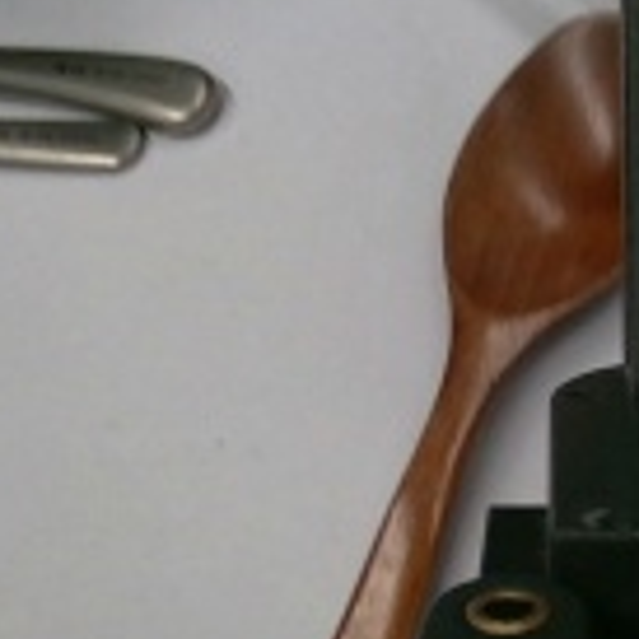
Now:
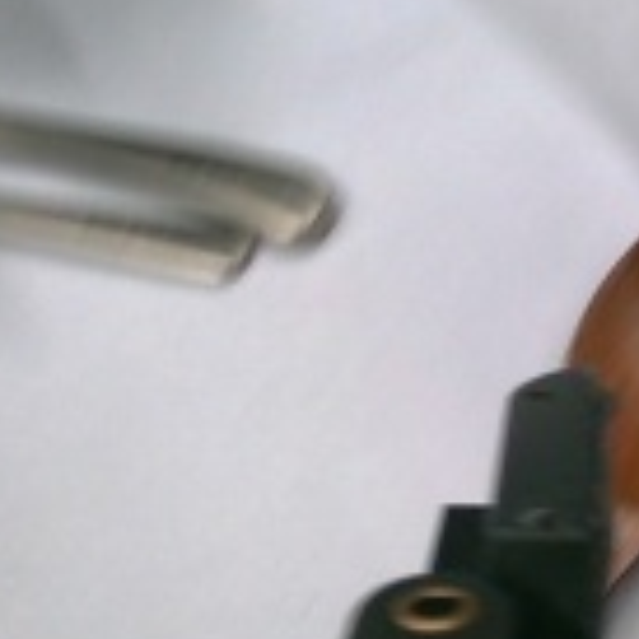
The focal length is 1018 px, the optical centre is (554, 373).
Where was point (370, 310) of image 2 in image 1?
[261, 178]
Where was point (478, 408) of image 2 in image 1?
[368, 254]
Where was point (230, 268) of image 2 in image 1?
[125, 155]
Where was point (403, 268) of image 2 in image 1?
[291, 138]
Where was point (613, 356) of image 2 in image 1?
[487, 179]
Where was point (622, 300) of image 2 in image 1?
[493, 129]
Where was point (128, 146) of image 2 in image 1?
[15, 56]
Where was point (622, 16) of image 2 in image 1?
out of view
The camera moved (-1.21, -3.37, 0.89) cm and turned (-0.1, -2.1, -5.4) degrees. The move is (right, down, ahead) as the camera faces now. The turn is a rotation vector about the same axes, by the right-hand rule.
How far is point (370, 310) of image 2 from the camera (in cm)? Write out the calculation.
Same point in image 1: (261, 178)
Lens distortion: small
With the camera's turn undone = (261, 178) rotated by (0.1, 2.1, 5.4) degrees = (320, 153)
Disparity in y = 153 − 310 = -157 px
Pixels from centre = 153 − 373 = -220 px
Depth = (focal length × move down − pixels from centre × move ahead) ÷ disparity = (1018 × (-3.37) − (-220) × 0.89) ÷ (-157) = (-3430.66 − (-195.8)) ÷ (-157) = -3234.86 ÷ (-157) = 20.6 cm
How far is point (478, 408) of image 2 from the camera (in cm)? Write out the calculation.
Same point in image 1: (368, 254)
Lens distortion: small
With the camera's turn undone = (368, 254) rotated by (0.1, 2.1, 5.4) degrees = (418, 238)
Disparity in y = 238 − 408 = -170 px
Pixels from centre = 238 − 373 = -135 px
Depth = (focal length × move down − pixels from centre × move ahead) ÷ disparity = (1018 × (-3.37) − (-135) × 0.89) ÷ (-170) = (-3430.66 − (-120.15)) ÷ (-170) = -3310.51 ÷ (-170) = 19.5 cm
